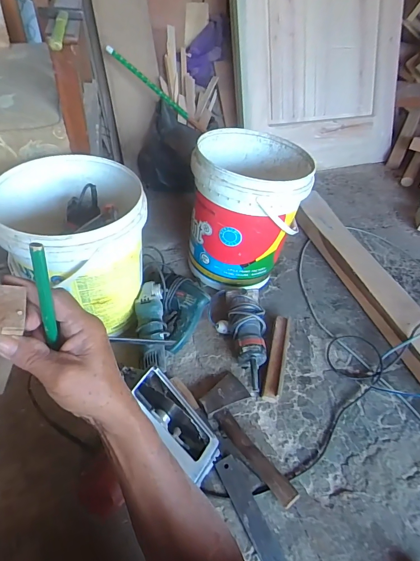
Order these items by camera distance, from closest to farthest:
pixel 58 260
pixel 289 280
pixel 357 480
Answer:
pixel 58 260 < pixel 357 480 < pixel 289 280

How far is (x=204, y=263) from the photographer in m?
0.986

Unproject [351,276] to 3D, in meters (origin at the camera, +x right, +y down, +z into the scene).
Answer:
(0.434, -0.012, 1.068)

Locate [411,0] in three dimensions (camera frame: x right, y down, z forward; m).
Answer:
(0.971, -1.351, 1.686)

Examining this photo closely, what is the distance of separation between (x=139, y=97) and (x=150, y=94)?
0.145 ft

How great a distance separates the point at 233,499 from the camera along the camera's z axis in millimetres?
675

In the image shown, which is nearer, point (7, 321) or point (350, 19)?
point (7, 321)

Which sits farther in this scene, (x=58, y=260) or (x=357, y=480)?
(x=357, y=480)

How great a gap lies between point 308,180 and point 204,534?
0.718m

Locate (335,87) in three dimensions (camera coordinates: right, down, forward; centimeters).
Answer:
(51.6, -79.1, 143.3)

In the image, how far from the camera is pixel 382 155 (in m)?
1.621

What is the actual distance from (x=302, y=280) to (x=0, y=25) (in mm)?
1225

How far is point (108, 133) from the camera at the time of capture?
4.819ft

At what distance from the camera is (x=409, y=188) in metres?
1.466

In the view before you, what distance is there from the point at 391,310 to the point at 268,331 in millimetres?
367

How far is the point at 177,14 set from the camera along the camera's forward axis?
137.0 cm

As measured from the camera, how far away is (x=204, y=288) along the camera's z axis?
1035mm

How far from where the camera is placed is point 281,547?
63.1cm

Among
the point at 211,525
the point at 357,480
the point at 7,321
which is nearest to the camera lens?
the point at 7,321

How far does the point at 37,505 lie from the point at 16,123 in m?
0.803

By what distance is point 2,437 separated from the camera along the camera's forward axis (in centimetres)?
71.3

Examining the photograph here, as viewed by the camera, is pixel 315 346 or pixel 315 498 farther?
pixel 315 346

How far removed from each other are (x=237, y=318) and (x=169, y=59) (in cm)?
107.0
